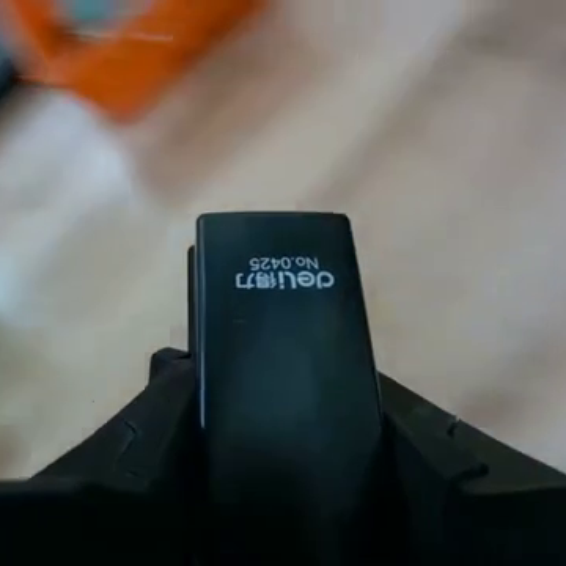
Input: What up/down adjustment of the end effector, in its own frame, centers it on the black stapler at column 285, row 362 (mm)? Spell it out.
Output: Up: seventeen millimetres.
